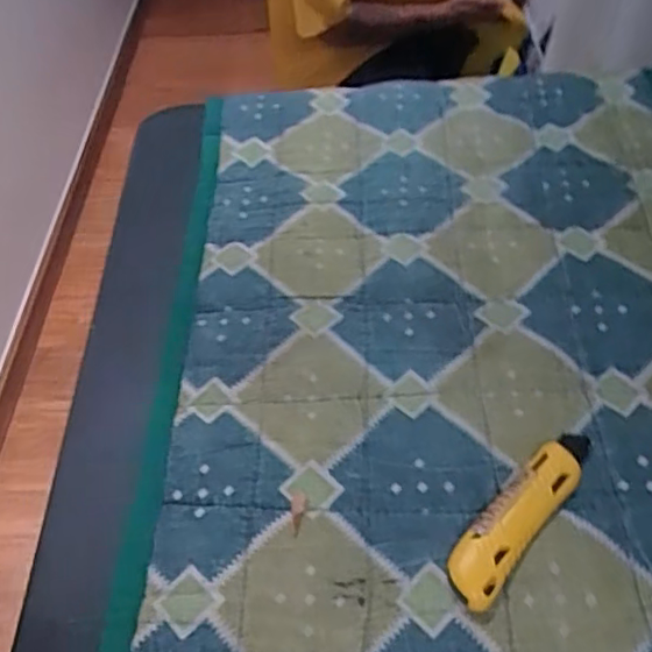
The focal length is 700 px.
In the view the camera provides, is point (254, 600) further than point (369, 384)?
No

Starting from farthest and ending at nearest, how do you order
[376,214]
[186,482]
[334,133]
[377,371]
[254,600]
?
[334,133], [376,214], [377,371], [186,482], [254,600]

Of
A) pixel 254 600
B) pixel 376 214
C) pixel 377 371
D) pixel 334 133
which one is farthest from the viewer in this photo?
pixel 334 133

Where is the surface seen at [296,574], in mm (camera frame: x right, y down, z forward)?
(-19, 157, 440)

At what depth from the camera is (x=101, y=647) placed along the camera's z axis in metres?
0.422

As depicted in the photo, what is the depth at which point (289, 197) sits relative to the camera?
0.668m

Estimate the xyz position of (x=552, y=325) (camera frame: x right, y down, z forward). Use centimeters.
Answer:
(17.9, 0.0, 55.0)

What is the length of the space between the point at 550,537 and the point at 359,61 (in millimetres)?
1321

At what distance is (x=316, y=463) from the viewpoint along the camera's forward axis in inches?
19.32

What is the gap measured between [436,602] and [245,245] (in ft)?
1.155

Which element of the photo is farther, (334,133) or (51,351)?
(51,351)

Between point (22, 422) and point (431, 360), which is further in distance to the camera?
point (22, 422)

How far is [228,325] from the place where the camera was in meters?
0.576

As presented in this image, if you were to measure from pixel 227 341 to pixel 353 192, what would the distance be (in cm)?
20.5

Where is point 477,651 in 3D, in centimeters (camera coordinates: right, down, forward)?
(8.9, 19.0, 40.6)

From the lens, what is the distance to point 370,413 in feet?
1.693

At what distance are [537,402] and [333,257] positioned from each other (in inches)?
8.54

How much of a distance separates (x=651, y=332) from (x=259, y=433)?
315mm

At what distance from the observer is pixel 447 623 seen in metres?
0.416

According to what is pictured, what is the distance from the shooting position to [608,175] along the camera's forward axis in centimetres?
65.3

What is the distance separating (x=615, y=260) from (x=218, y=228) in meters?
0.353

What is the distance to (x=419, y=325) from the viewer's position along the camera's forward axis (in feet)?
1.851

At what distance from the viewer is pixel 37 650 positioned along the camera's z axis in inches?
17.04
